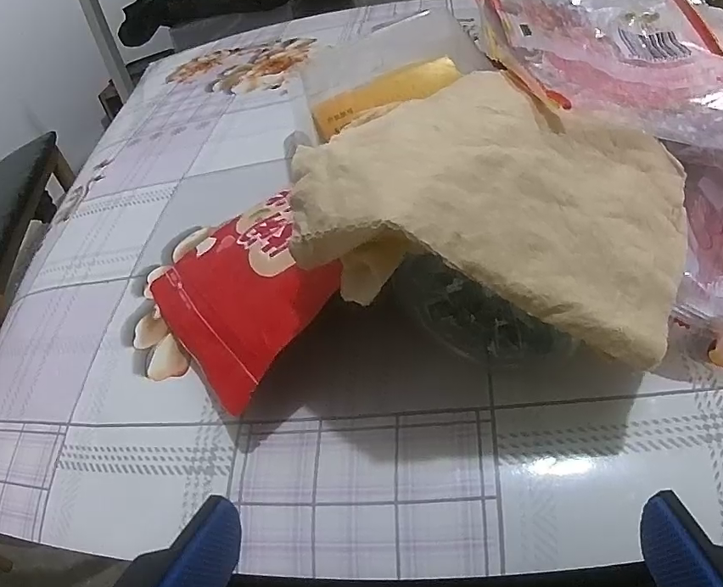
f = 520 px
How far do you reckon the spot at (266, 456) is from the spot at (376, 561)?
A: 0.060 meters
B: 0.029 meters
A: 0.060 meters
is the spot at (31, 532) behind the spot at (30, 112) depth-wise
A: Yes
B: No
B: No
i need the depth for the spot at (266, 456)
A: 0.355 meters
B: 0.191 meters
B: 0.191 meters
In terms of depth, which comes first from the camera: the spot at (90, 121) or the spot at (376, 561)?
A: the spot at (376, 561)
B: the spot at (90, 121)
A: the spot at (376, 561)
Give me the range from the camera to the spot at (558, 33).
A: 0.106 meters
B: 0.207 meters
B: 0.207 meters
Report the depth value at the spot at (340, 489).
A: 0.115 meters
B: 0.177 meters
C: 0.271 meters
B: 0.177 meters
Judging from the image, how far is the spot at (558, 33) from the spot at (30, 112)?
A: 2.981 meters
B: 1.698 meters
B: 1.698 meters
